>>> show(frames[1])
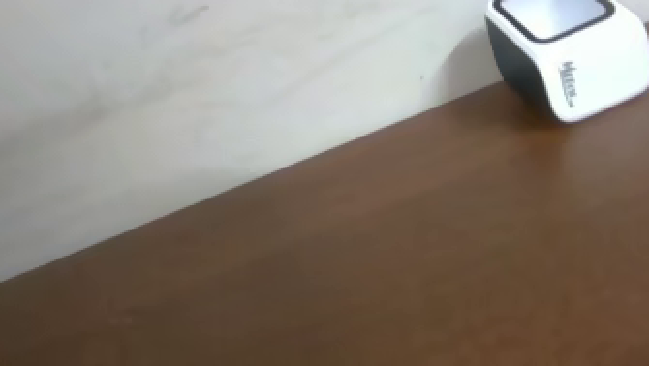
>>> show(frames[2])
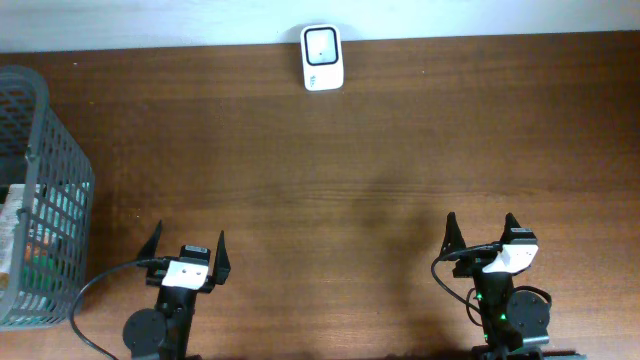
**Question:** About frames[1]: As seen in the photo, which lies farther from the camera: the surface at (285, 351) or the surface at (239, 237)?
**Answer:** The surface at (239, 237)

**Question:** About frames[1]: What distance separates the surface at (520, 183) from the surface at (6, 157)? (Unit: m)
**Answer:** 0.479 m

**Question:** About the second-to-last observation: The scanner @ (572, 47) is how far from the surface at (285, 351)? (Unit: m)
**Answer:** 0.319 m

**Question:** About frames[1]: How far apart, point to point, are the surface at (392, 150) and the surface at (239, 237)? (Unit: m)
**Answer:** 0.165 m

